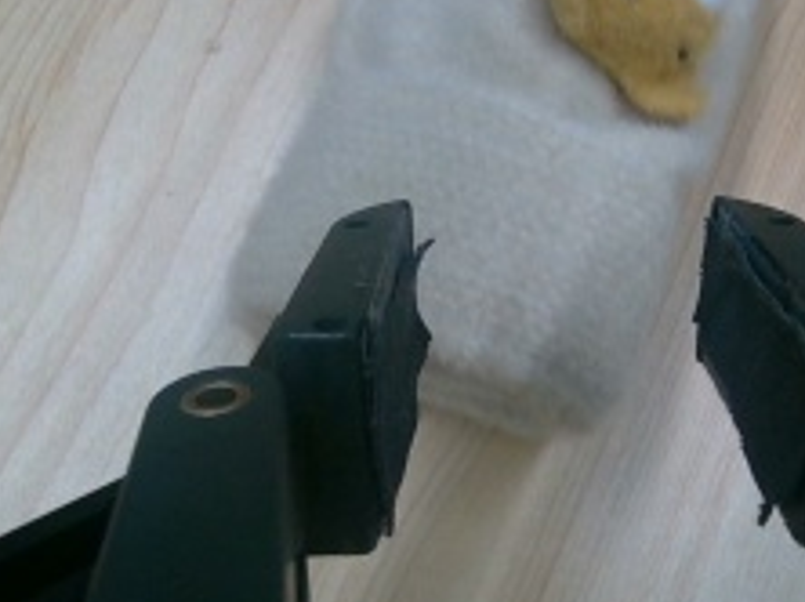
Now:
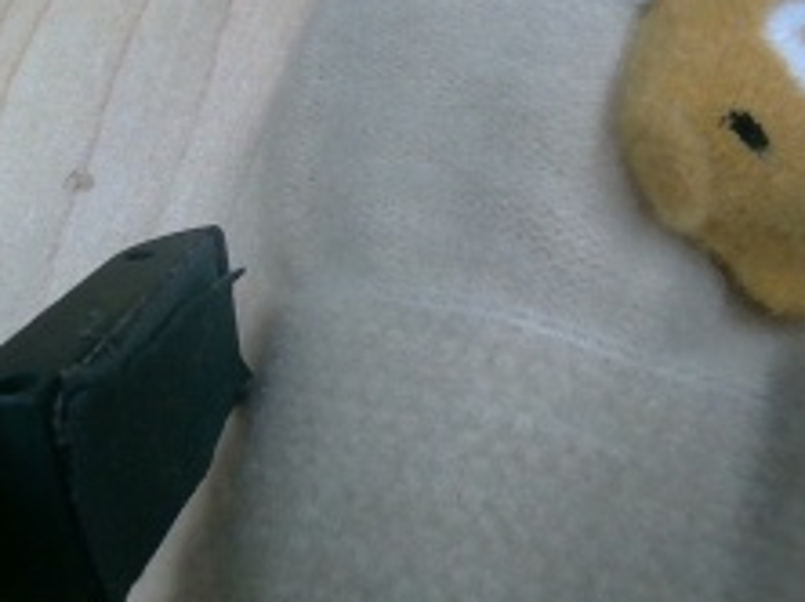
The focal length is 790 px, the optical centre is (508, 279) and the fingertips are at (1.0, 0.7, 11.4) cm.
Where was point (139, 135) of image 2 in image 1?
[254, 21]
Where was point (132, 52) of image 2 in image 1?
out of view
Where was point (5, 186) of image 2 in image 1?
[166, 46]
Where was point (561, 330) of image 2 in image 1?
[498, 95]
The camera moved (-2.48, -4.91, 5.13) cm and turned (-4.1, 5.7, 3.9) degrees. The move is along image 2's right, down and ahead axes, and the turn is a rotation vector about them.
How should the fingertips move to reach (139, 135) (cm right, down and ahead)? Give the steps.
Same point in image 1: (254, 21)
Lens distortion: small
With the camera's turn undone = (254, 21) rotated by (4.1, -5.7, -3.9) degrees = (136, -33)
Shift in y = -33 - 135 = -168 px
Pixels from centre = -33 - 279 = -312 px
Depth = (focal length * move down - pixels from centre * move ahead) / shift = (790 * (-4.91) - (-312) * 5.13) / (-168) = (-3878.9 - (-1600.56)) / (-168) = -2278.34 / (-168) = 13.6 cm
Right of the camera = (x - centre x) * depth / focal length = (139 - 508) * 13.6 / 790 = -6.4 cm
Down from the camera = (y - centre y) * depth / focal length = (135 - 279) * 13.6 / 790 = -2.5 cm
From the fingertips = (right, down, depth) - fingertips = (-6.4, -2.5, 13.6) - (1.0, 0.7, 11.4) = (-7.4, -3.2, 2.2) cm
If I closed now, would that point be between the fingertips? no
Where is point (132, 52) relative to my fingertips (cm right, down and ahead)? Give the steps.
Same point in image 1: out of view, so can't triangulate
Estimated depth: about 13.8 cm
Right of the camera = (x - centre x) * depth / focal length = (132 - 508) * 13.8 / 790 = -6.6 cm
Down from the camera = (y - centre y) * depth / focal length = (52 - 279) * 13.8 / 790 = -4.0 cm
From the fingertips = (right, down, depth) - fingertips = (-6.6, -4.0, 13.8) - (1.0, 0.7, 11.4) = (-7.6, -4.7, 2.4) cm
If I closed now, would that point be between the fingertips? no
